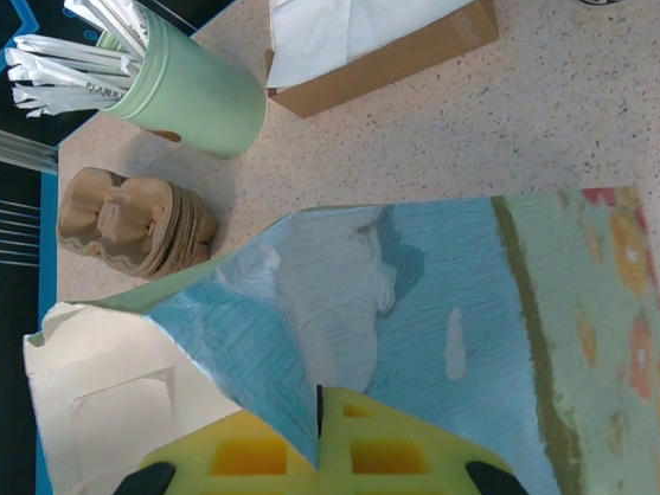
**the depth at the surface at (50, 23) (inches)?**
Somewhere near 23.6 inches.

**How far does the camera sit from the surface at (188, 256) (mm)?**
Around 490 millimetres.

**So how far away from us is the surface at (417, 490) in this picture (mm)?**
Roughly 59 millimetres.

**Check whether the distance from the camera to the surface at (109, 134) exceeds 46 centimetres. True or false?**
True

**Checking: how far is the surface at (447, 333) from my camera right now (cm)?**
I'd estimate 14.9 centimetres.

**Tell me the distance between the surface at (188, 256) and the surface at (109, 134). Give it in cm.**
Looks like 36.2 centimetres.

